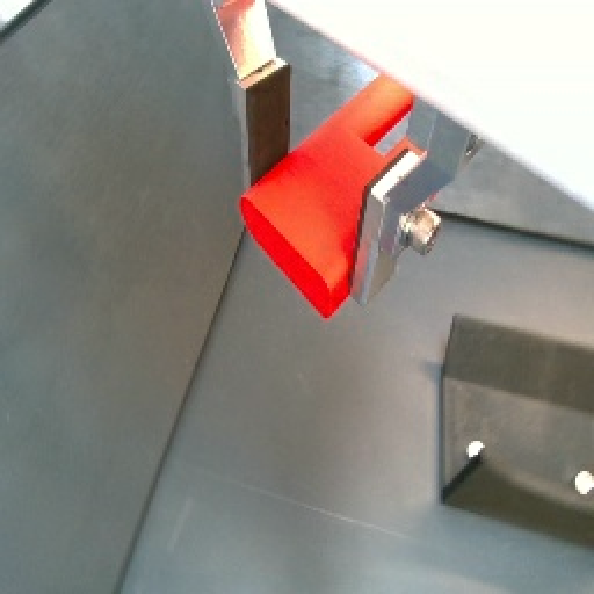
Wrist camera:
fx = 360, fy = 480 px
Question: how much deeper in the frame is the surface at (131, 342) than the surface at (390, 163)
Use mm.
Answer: Close to 158 millimetres.

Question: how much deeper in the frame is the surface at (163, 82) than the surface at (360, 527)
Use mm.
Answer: Close to 76 millimetres.

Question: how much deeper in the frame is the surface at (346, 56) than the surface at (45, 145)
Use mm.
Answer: Close to 133 millimetres.

